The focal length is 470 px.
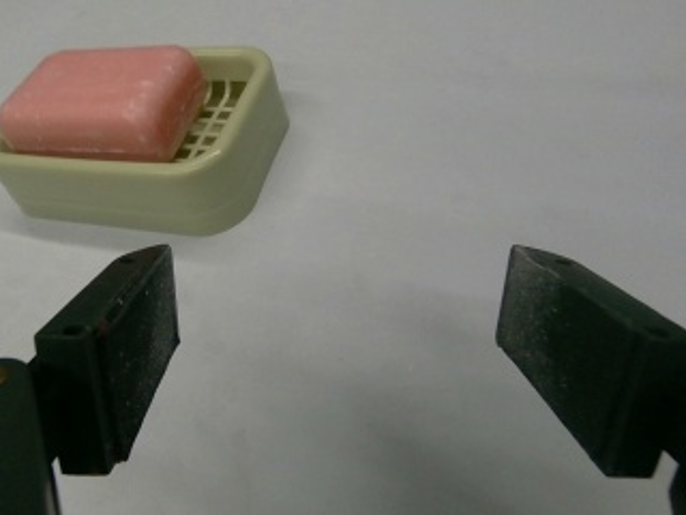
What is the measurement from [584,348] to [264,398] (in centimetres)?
9.5

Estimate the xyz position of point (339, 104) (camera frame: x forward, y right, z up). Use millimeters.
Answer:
(227, -2, 74)

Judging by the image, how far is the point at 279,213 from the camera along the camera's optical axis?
0.189 meters

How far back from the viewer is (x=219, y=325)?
161mm

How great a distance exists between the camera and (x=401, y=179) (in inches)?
7.61

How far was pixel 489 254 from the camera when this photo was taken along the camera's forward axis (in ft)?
0.552

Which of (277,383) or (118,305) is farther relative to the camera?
(277,383)

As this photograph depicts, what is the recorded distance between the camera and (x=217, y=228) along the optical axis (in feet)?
0.602

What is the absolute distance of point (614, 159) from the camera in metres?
0.188

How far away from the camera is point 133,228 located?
192 mm

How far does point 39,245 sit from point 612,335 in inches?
8.32

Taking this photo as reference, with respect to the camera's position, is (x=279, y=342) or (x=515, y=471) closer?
(x=515, y=471)

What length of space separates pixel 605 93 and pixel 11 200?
278 mm

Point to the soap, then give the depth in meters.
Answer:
[103, 101], 0.173 meters

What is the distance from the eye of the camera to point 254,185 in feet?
0.626

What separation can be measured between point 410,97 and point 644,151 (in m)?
0.097

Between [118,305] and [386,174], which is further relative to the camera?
[386,174]

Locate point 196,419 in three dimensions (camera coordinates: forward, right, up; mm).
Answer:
(143, -46, -51)
